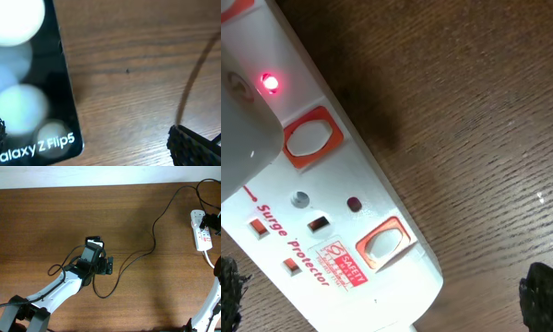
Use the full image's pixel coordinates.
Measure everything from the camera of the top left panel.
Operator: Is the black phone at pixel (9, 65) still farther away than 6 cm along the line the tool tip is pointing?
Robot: no
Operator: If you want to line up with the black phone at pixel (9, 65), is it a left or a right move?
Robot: left
